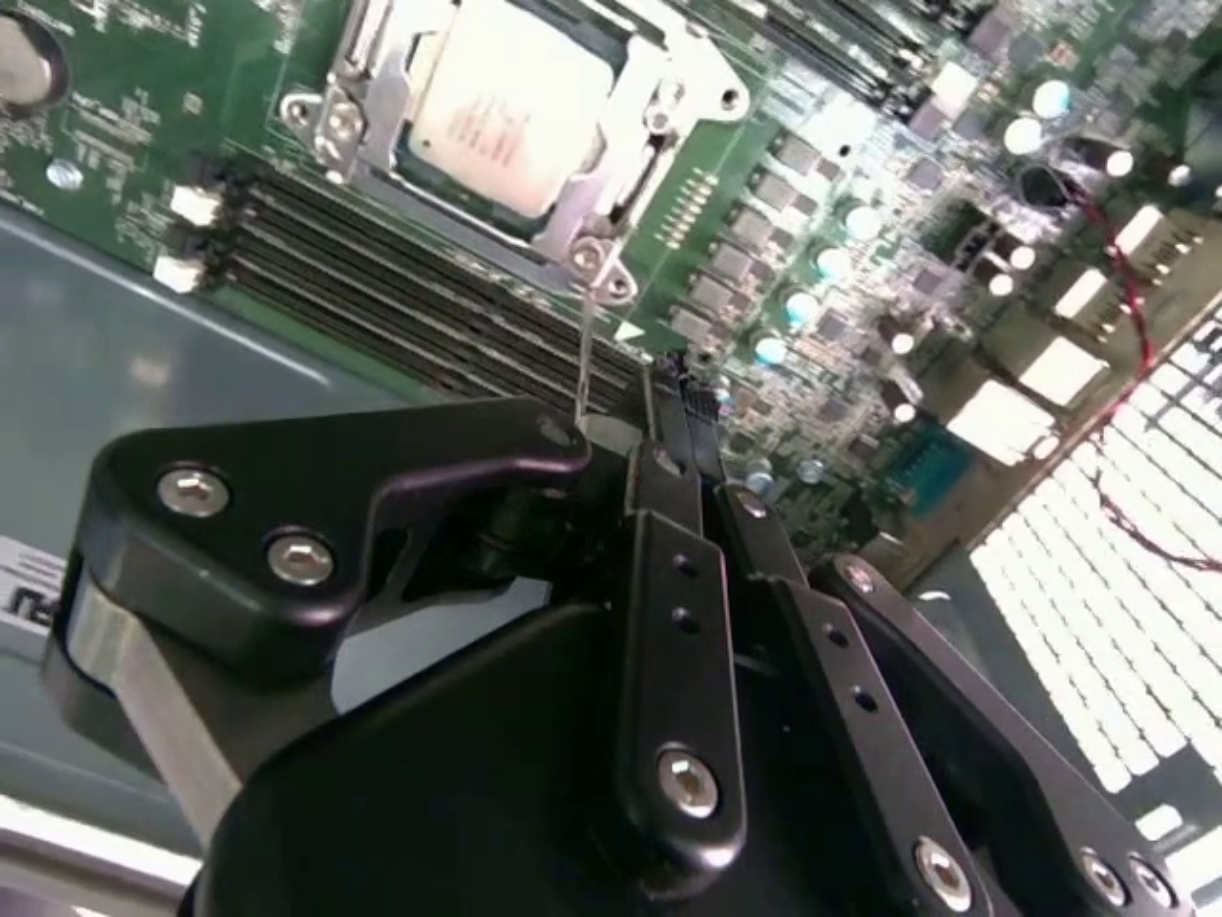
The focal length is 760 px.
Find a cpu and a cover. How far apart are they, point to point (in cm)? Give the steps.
Cpu: pixel (501, 106), depth ≈ 18.2 cm
Cover: pixel (384, 96), depth ≈ 18.3 cm
Gap across the image ≈ 2.9 cm
Depth gap = 18.3 - 18.2 = 0.1 cm
Total distance = √(gap across the image² + depth gap²) = √(2.9² + 0.1²) = 2.9 cm
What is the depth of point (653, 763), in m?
0.064
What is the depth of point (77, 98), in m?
0.193
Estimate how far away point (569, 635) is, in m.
0.084
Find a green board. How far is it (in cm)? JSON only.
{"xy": [841, 230], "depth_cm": 20.1}
